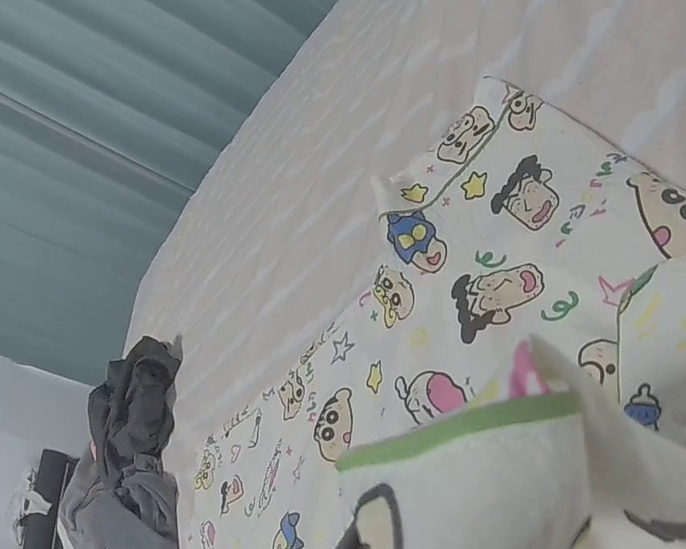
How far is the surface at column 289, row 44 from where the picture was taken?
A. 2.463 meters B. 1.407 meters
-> B
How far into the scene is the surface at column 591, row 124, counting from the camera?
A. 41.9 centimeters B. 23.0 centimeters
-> B
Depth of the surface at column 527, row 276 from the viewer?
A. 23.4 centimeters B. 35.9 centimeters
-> A
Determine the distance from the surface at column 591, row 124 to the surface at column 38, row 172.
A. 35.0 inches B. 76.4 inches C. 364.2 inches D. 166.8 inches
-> B
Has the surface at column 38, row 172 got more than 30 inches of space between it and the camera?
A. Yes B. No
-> A
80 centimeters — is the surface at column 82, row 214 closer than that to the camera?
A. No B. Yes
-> A
